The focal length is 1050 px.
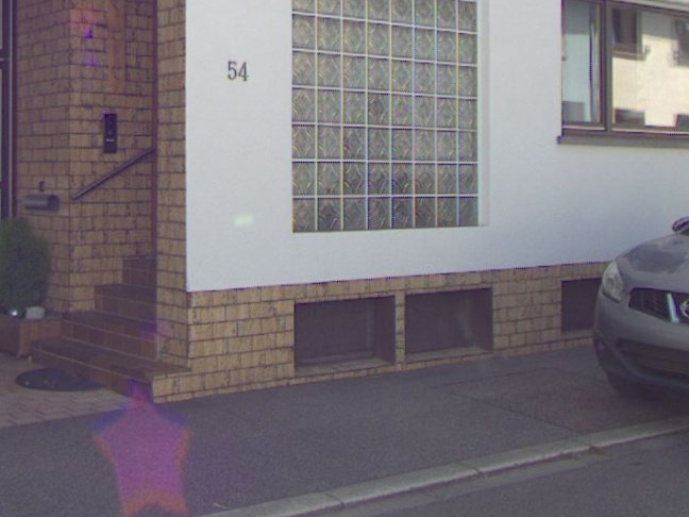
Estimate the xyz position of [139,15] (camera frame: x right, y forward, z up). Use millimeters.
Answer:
(-1635, 8242, 1885)

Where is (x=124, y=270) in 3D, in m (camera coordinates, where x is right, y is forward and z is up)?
(-1.73, 8.18, -0.11)

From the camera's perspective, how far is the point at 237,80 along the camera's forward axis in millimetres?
7017

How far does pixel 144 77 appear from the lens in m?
8.27

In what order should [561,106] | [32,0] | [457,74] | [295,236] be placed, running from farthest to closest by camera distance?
[561,106], [457,74], [32,0], [295,236]

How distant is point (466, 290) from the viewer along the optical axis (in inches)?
353

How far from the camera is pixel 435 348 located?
8.60 meters

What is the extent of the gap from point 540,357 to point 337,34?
114 inches

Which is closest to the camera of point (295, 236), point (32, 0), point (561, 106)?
point (295, 236)

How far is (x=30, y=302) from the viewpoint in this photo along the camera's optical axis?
788 centimetres

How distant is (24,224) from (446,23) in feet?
12.2

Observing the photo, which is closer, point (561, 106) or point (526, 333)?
point (526, 333)

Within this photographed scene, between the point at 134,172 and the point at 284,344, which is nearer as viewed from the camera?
the point at 284,344

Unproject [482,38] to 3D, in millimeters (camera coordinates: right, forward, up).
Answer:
(1081, 8764, 1710)

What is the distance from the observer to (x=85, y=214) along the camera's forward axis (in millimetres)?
8002

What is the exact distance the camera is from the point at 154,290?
697cm

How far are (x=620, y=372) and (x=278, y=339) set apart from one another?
2.22 metres

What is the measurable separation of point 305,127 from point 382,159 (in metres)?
0.82

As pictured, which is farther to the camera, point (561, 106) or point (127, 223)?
point (561, 106)

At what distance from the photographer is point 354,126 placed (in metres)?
7.93

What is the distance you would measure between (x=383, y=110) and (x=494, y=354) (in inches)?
81.2

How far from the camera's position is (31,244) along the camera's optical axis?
8.04 metres

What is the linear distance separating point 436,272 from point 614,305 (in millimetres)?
1656
